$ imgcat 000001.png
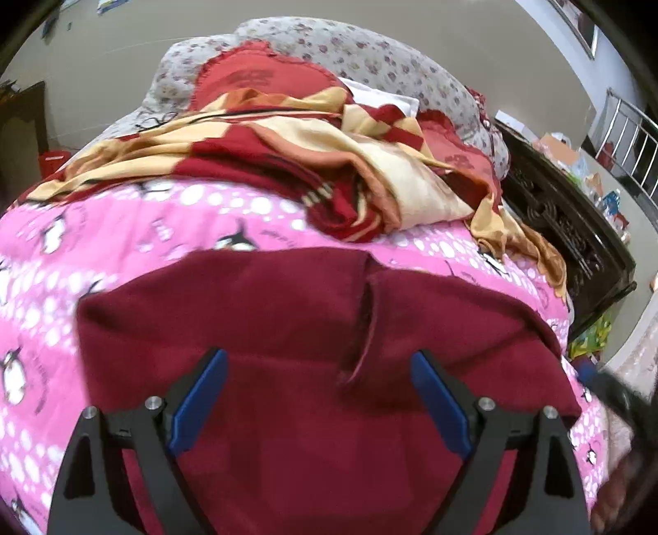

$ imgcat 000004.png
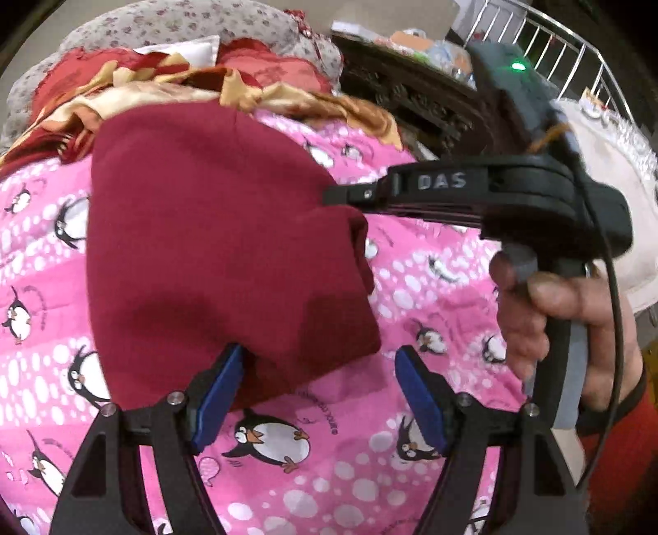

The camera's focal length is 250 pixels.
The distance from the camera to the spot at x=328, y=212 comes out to 14.7 cm.
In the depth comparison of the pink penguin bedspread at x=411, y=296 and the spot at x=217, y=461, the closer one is the spot at x=217, y=461.
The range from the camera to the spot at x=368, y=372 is 18.7 cm.
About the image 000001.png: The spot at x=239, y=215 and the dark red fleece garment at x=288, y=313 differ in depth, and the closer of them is the dark red fleece garment at x=288, y=313.
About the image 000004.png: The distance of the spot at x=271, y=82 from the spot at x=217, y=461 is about 86.5 cm.
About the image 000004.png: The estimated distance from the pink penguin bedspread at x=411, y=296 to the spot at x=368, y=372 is 11.1 cm.
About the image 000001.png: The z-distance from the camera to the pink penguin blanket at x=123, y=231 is 15.1 cm.
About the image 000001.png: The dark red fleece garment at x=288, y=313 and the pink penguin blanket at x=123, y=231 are 14.6 cm apart.
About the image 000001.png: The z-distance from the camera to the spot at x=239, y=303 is 14.0 cm.
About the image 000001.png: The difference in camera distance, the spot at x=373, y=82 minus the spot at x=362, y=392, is 42.4 cm.
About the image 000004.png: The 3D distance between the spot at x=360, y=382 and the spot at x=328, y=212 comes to 12.6 cm.
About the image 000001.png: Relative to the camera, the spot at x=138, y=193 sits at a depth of 17.0 cm.
